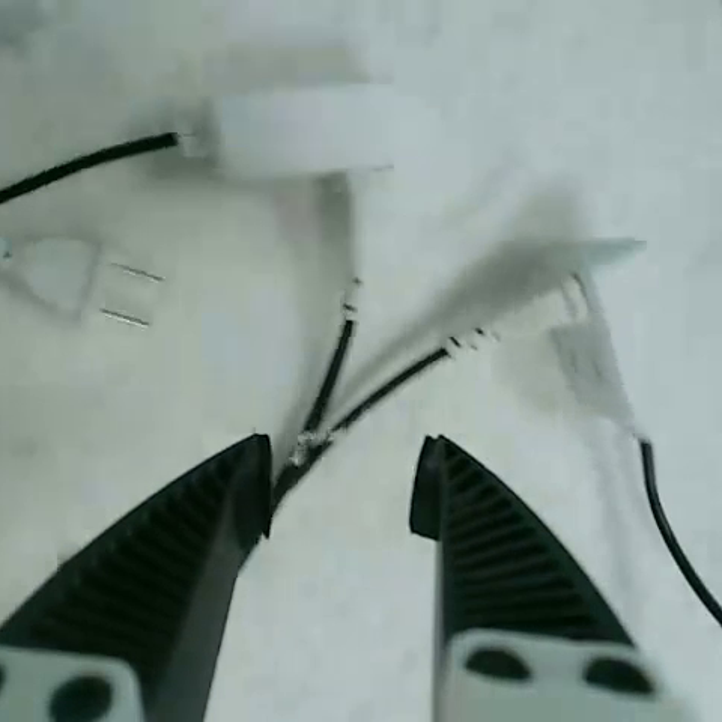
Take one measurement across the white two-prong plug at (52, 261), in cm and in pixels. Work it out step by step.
Real size ≈ 1.8 cm
Edge pixels: (41, 302), (60, 237)
Size in pixels = √((60 − 41)² + (302 − 237)²) = 68 px
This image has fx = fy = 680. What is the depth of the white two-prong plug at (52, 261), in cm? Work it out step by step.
Distance from the camera = focal length × real size / size in pixels = 680 × 1.8 / 68 = 18.0 cm
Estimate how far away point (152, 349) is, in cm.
19.0
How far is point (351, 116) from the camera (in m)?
0.192
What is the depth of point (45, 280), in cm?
18.3
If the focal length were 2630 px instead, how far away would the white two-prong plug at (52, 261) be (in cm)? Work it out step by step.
Distance from the camera = focal length × real size / size in pixels = 2630 × 1.8 / 68 = 69.6 cm
